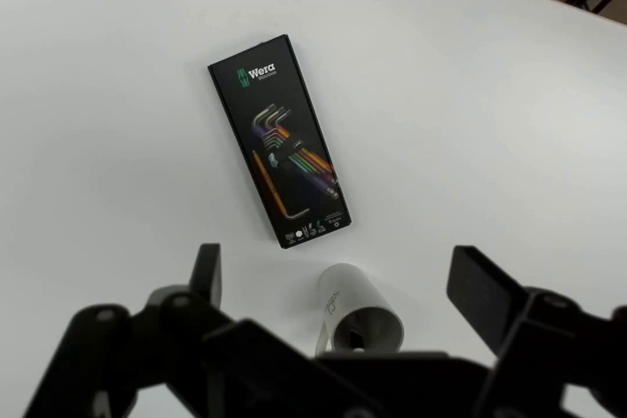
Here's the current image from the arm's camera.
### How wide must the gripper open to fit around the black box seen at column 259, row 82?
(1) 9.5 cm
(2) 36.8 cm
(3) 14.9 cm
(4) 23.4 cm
1

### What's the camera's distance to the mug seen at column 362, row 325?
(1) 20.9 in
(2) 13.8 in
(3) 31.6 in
1

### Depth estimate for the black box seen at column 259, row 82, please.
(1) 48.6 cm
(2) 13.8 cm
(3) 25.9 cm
1

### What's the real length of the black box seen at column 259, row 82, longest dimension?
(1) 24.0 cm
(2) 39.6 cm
1

